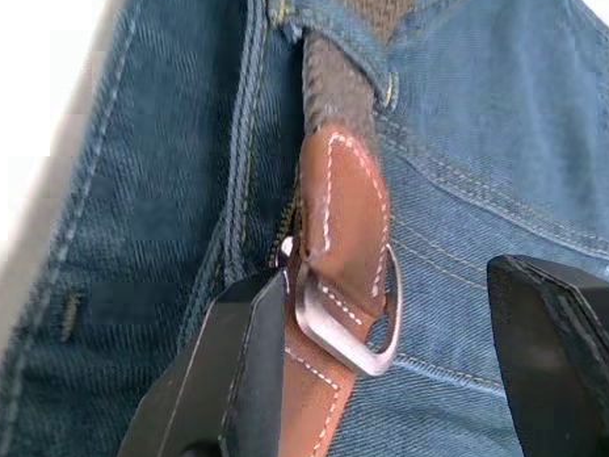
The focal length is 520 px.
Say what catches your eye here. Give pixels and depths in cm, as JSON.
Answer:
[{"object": "silver buckle", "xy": [352, 321], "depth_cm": 11.3}]

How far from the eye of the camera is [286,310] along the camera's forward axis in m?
0.109

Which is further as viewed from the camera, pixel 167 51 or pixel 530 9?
pixel 530 9

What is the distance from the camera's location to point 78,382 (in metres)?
0.093

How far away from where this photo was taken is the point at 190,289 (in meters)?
0.108

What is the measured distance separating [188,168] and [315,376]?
53mm

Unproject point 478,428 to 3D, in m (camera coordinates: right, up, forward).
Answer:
(0.056, -0.065, 0.159)

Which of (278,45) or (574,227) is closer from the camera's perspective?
(278,45)

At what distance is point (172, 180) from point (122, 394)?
0.044 m

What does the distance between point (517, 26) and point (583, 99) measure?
0.066m

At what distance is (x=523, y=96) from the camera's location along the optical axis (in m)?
0.219

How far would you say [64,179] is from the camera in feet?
0.353

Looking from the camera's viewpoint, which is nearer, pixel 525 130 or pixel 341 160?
pixel 341 160

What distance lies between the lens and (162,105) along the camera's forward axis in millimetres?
116

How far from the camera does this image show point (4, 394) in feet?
0.289

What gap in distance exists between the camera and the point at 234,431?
0.062 m

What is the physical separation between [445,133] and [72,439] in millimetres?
144

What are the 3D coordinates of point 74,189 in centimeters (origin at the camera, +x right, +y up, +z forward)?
(-4.4, 0.7, 10.2)
